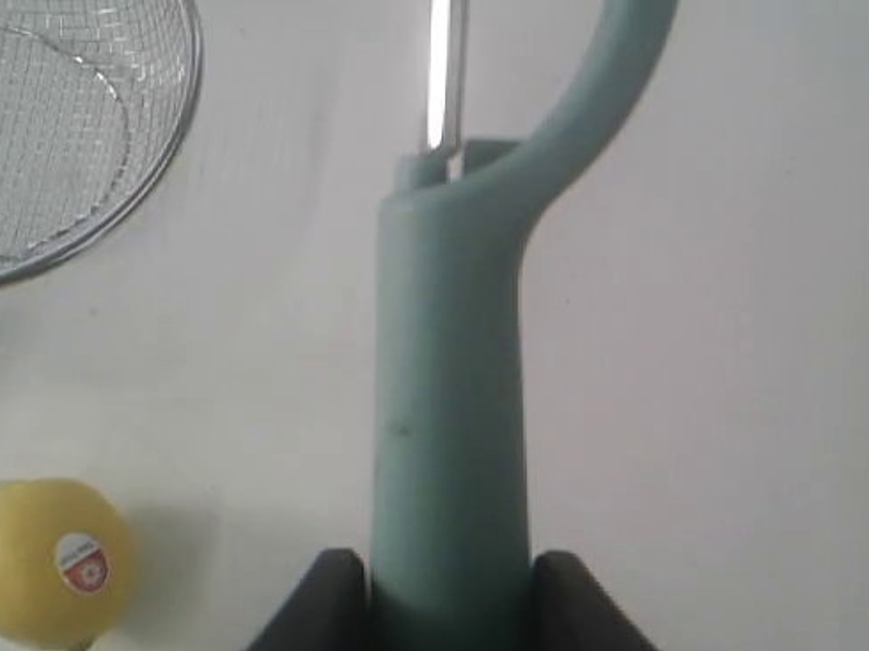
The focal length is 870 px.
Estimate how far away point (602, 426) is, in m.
0.37
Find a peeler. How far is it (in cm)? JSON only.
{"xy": [451, 428], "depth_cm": 10.6}
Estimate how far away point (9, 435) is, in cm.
37.2
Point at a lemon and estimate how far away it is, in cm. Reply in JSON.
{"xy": [45, 561], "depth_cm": 30.6}
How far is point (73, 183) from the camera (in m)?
0.40
